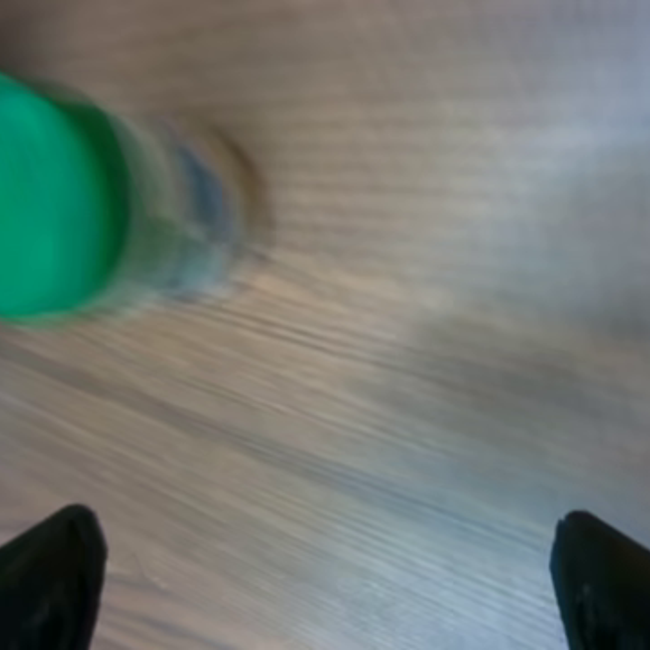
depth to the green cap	152 millimeters
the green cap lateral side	left
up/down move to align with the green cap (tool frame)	43 millimeters up
